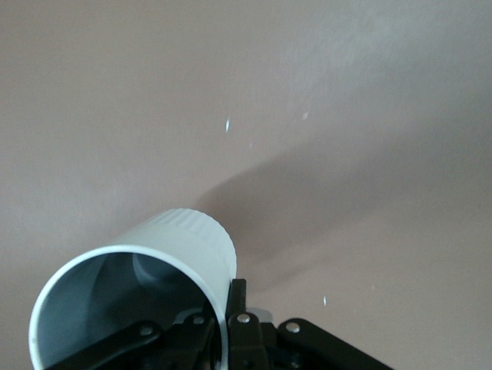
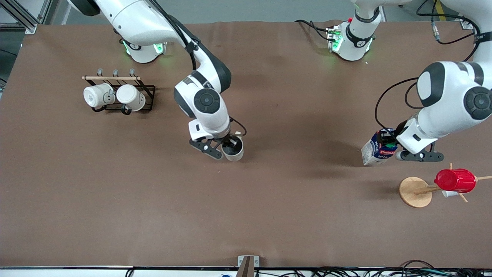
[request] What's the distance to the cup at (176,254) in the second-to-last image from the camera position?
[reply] Close to 12.5 centimeters.
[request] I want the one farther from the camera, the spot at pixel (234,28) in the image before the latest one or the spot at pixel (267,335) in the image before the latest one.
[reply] The farther one is the spot at pixel (234,28) in the image before the latest one.
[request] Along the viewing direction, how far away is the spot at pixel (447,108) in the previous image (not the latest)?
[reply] 25.4 centimeters, roughly.
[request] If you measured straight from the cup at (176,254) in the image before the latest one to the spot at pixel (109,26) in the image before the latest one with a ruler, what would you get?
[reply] Best guess: 22.4 centimeters.
